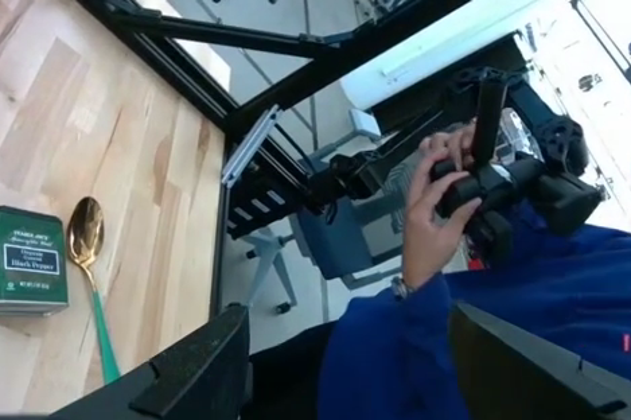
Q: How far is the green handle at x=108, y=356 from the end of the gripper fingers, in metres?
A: 0.373 metres.
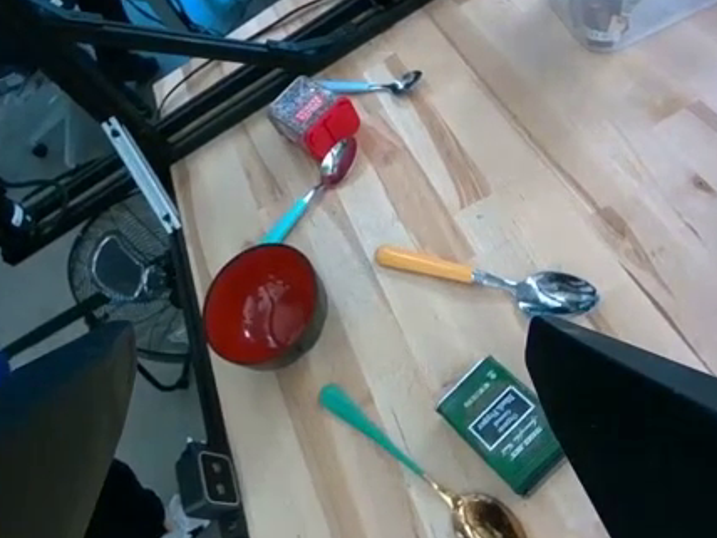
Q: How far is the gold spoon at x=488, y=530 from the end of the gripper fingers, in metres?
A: 0.320 metres.
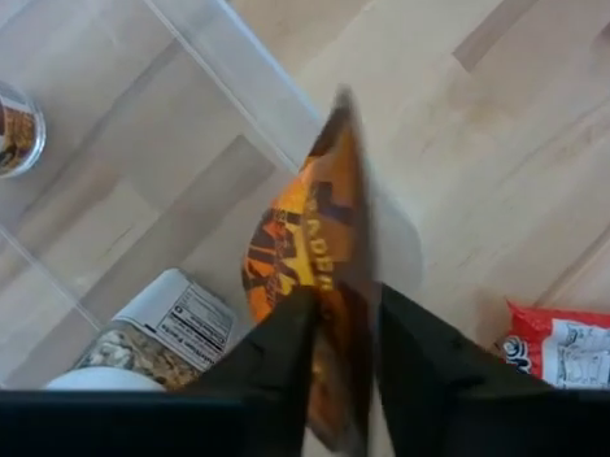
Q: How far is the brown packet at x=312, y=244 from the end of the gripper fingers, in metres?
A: 0.019 metres.
